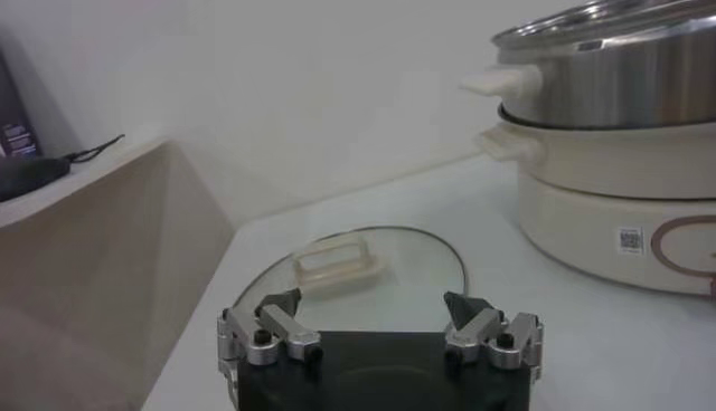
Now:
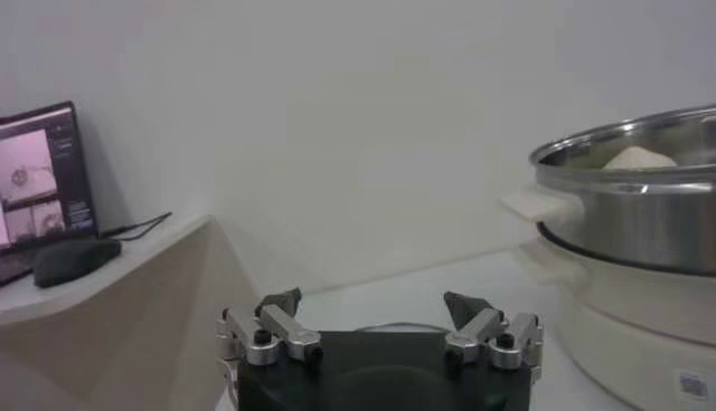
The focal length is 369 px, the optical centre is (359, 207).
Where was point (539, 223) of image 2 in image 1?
[500, 108]
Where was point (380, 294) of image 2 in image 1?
[350, 205]
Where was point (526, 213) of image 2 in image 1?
[484, 88]
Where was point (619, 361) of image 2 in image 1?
[571, 230]
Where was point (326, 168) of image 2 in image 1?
[285, 77]
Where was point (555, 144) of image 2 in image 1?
[519, 30]
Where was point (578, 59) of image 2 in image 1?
out of view
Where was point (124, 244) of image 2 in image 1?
[73, 164]
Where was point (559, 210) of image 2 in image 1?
[517, 80]
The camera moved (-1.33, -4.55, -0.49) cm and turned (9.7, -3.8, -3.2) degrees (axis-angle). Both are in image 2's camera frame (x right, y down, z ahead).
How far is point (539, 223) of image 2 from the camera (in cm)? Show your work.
In image 1: (500, 108)
Lens distortion: small
Corrected for the turn = (500, 108) rotated by (-9.7, 3.8, 3.2) degrees = (528, 179)
Shift in y = 179 - 223 = -44 px
Pixels from centre = 179 - 207 = -28 px
Depth = (focal length * move down - pixels from centre * move ahead) / shift = (369 * (-4.55) - (-28) * (-0.49)) / (-44) = (-1678.95 - 13.72) / (-44) = -1692.67 / (-44) = 38.5 cm
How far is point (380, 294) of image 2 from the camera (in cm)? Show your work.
In image 1: (350, 205)
Lens distortion: small
Corrected for the turn = (350, 205) rotated by (-9.7, 3.8, 3.2) degrees = (373, 268)
Shift in y = 268 - 294 = -26 px
Pixels from centre = 268 - 207 = 61 px
Depth = (focal length * move down - pixels from centre * move ahead) / shift = (369 * (-4.55) - 61 * (-0.49)) / (-26) = (-1678.95 - (-29.89)) / (-26) = -1649.06 / (-26) = 63.4 cm
